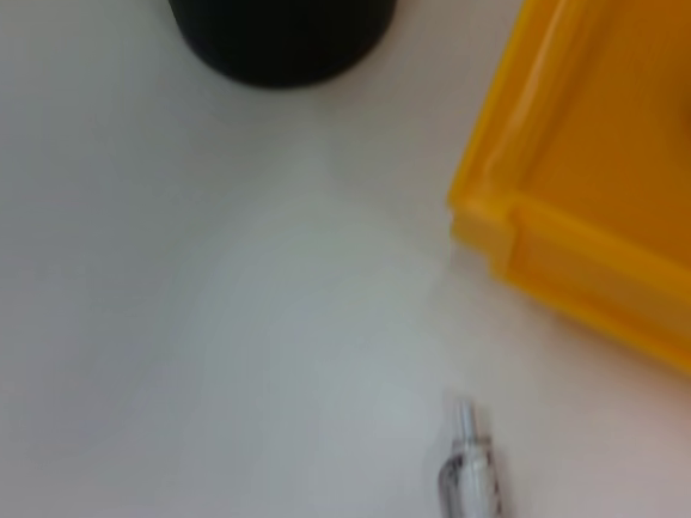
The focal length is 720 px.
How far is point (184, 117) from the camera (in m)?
0.249
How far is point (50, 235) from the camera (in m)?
0.237
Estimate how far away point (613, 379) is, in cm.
21.2
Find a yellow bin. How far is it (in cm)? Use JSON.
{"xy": [573, 184], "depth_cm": 22.9}
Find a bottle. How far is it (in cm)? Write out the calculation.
Position in the image: (273, 23)
Opposite edges: (178, 23), (387, 23)
Span in pixels = 387 − 178 = 209 px
Actual span ≈ 7.0 cm
Depth = focal length × actual span ÷ span in pixels = 720 × 7.0 ÷ 209 = 24.1 cm
